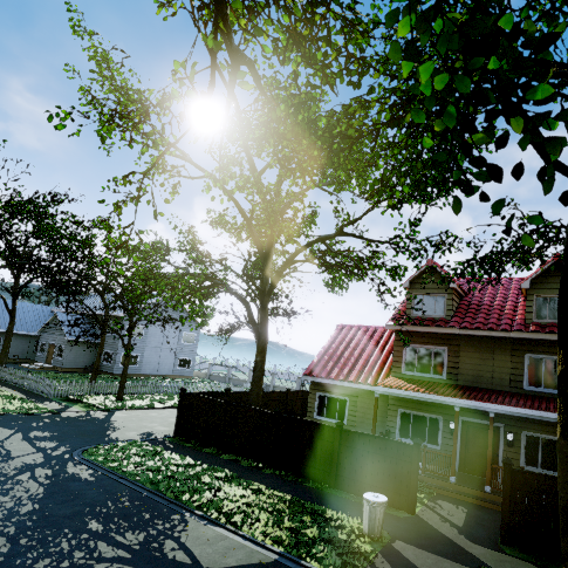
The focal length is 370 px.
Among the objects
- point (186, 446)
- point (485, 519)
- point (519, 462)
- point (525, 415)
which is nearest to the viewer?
point (485, 519)

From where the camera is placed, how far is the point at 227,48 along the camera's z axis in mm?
8673

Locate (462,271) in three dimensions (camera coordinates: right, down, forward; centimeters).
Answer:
(530, -35, 1070)

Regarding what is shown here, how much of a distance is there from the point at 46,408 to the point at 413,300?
67.4 ft

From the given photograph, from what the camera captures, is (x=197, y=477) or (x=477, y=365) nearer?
(x=197, y=477)

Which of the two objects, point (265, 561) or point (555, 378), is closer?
point (265, 561)

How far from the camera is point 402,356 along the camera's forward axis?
1703 centimetres

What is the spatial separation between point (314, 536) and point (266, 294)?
1239 centimetres

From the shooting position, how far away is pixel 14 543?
789cm

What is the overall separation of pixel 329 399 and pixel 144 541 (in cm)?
1274

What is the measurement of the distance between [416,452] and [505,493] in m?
2.58

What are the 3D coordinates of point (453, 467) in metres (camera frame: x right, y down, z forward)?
(6.37, 6.89, 13.05)

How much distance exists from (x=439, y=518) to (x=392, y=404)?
20.8ft

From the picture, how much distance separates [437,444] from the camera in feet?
50.0

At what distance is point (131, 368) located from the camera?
131 feet

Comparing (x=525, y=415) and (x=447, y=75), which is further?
(x=525, y=415)

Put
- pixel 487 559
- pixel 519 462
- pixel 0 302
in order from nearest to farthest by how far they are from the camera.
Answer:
pixel 487 559
pixel 519 462
pixel 0 302

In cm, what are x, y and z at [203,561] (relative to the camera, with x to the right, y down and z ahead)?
(-168, 591, 773)

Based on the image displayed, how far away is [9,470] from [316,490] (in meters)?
9.60

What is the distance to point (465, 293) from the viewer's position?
1771 cm

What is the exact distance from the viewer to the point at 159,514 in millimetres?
9762

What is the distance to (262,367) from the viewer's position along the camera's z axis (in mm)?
19469

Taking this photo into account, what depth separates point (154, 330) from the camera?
4221 centimetres
